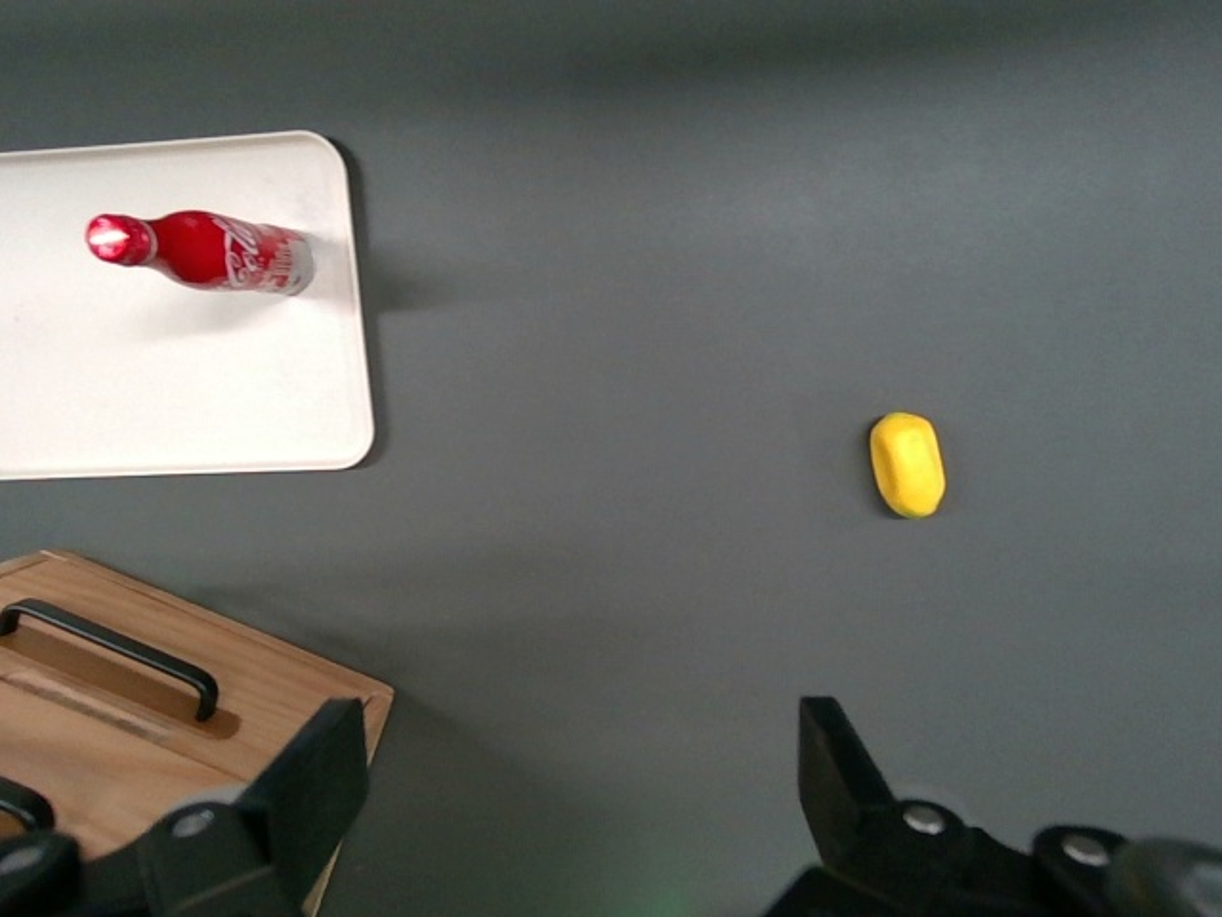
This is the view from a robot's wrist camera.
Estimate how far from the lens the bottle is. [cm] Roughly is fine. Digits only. 47
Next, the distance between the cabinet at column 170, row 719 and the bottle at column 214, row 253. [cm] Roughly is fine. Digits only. 32
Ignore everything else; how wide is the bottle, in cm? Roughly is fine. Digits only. 5
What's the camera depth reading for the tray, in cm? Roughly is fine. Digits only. 62
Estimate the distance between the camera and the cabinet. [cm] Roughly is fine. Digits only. 50
